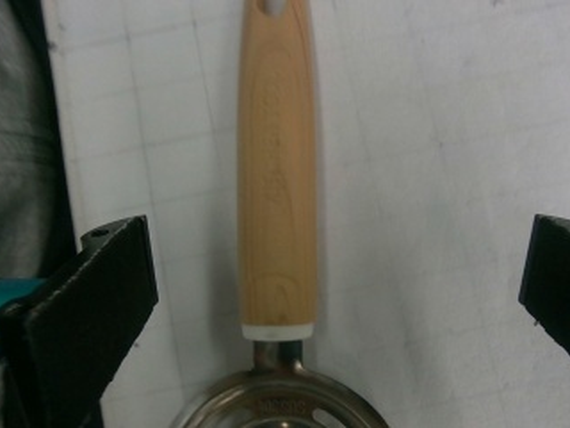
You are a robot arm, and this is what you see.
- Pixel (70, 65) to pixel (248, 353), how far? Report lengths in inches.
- 4.5 in
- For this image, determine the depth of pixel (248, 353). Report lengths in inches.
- 4.8 in
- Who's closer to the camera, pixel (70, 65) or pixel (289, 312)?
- pixel (289, 312)
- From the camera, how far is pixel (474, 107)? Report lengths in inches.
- 4.9 in
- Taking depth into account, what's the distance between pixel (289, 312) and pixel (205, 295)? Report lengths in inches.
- 1.2 in
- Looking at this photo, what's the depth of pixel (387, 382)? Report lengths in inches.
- 4.7 in
